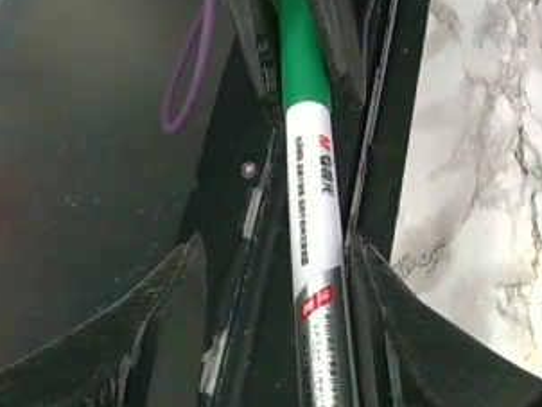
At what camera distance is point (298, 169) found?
144mm

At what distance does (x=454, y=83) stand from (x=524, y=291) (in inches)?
5.41

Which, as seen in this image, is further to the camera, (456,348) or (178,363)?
(178,363)

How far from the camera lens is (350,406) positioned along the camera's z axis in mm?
118

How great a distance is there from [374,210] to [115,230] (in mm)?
206

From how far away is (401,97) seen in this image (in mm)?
436

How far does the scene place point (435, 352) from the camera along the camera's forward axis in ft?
0.285

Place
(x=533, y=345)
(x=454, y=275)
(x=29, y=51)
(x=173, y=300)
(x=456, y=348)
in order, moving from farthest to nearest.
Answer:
(x=29, y=51) → (x=454, y=275) → (x=533, y=345) → (x=173, y=300) → (x=456, y=348)

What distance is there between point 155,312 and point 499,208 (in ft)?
0.967

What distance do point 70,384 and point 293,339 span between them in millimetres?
331

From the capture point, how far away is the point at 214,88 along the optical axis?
0.529 metres

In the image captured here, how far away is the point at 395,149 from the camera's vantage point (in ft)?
1.382

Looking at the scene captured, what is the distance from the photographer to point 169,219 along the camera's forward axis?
0.495m

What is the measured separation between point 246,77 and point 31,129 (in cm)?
24.0

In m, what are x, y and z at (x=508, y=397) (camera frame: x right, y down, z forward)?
(0.024, 0.019, 0.070)

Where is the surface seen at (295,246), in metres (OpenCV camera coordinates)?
(0.005, 0.008, 0.137)

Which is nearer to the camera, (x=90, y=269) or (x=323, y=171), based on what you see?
(x=323, y=171)

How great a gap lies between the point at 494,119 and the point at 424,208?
0.211 feet

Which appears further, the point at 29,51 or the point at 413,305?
the point at 29,51

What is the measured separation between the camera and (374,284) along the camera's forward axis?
117mm

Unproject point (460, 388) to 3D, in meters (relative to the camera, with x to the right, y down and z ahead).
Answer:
(0.020, 0.019, 0.074)

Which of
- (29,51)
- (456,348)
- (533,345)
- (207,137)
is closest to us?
(456,348)

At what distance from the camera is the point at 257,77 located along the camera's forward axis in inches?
6.50
